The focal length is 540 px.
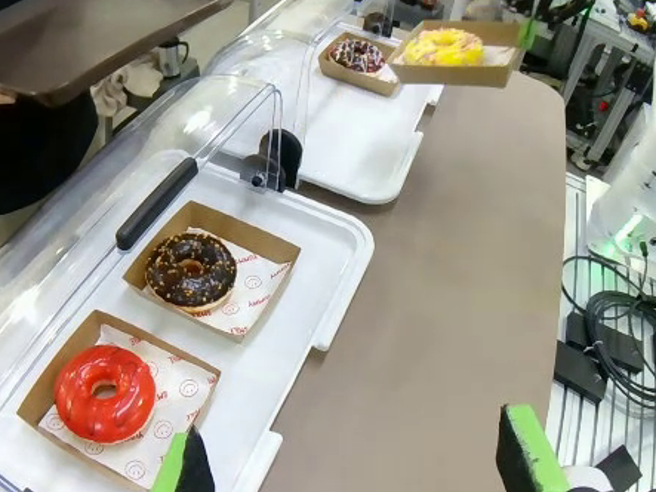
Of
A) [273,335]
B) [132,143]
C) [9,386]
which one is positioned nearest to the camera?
[9,386]

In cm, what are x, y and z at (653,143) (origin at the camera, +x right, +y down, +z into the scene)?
(57.6, -18.7, 81.8)

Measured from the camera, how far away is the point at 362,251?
23.48 inches

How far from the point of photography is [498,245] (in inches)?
26.66

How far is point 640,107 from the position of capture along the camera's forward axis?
223.0 centimetres

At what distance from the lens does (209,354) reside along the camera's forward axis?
497mm

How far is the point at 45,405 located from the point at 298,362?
24.0cm

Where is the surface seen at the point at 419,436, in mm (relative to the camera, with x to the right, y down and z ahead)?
(90, 182, 488)

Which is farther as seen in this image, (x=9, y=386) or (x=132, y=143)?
(x=132, y=143)

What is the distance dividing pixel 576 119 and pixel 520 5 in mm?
2451

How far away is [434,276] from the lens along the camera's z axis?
623 millimetres

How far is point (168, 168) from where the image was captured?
1.287ft

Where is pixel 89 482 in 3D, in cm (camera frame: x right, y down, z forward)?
(-20.3, 20.1, 39.6)

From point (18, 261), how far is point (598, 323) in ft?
2.657

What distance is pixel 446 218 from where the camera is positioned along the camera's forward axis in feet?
2.271

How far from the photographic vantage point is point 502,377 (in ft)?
1.795

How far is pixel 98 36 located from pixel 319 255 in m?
0.350

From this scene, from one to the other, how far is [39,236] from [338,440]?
1.028 feet

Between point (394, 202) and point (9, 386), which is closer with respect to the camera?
point (9, 386)

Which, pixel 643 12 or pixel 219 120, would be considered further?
pixel 643 12

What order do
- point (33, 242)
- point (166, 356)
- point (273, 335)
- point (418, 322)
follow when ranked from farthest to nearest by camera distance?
point (418, 322), point (273, 335), point (166, 356), point (33, 242)

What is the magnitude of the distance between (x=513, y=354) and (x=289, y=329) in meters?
0.253

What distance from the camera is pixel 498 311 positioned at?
23.84 inches
